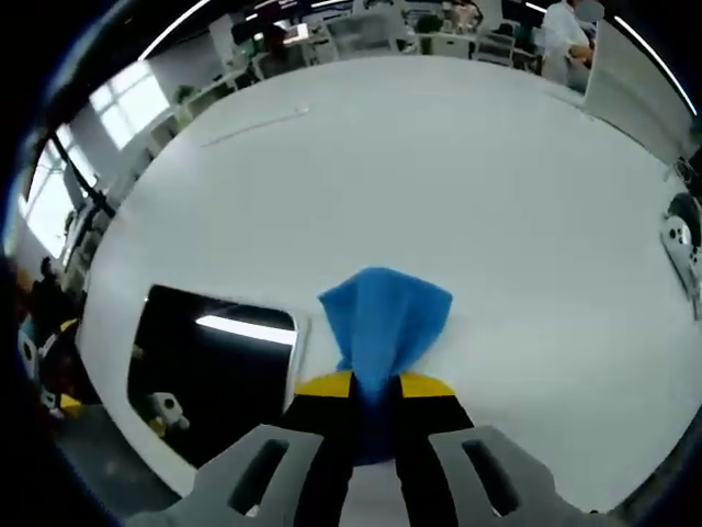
Q: Which one's nearer, the surface at (298, 248) or the surface at (343, 121)?
A: the surface at (298, 248)
Q: What distance separates the surface at (476, 226) from the camera? Answer in cm.
A: 17.4cm
Q: Given the surface at (407, 390) and the surface at (535, 254), return the one closer to the camera.
A: the surface at (407, 390)
Q: what is the distance from camera to the surface at (280, 171) minus the distance to the surface at (468, 220)
Answer in cm.
A: 7.5cm
